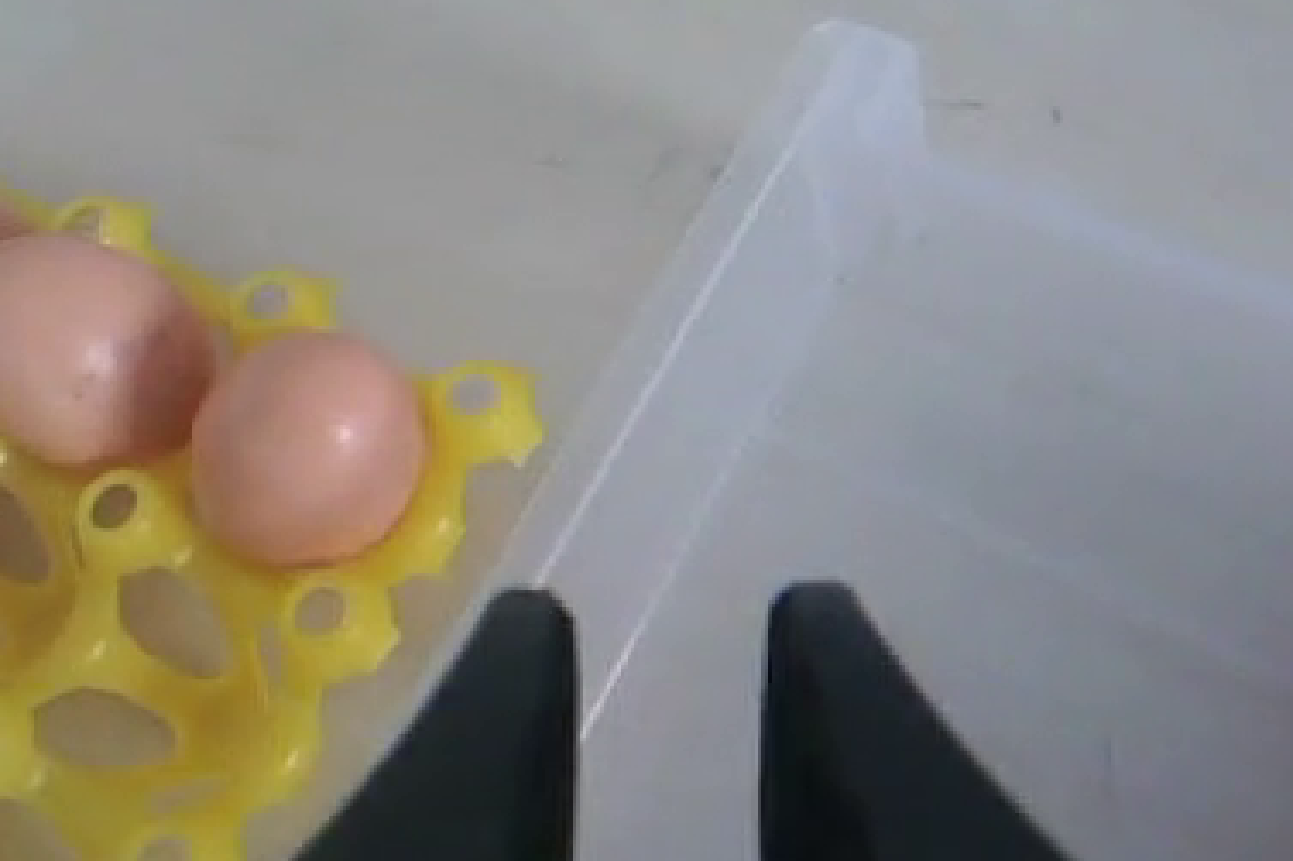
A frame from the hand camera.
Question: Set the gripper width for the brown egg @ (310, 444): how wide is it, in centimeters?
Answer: 4.3

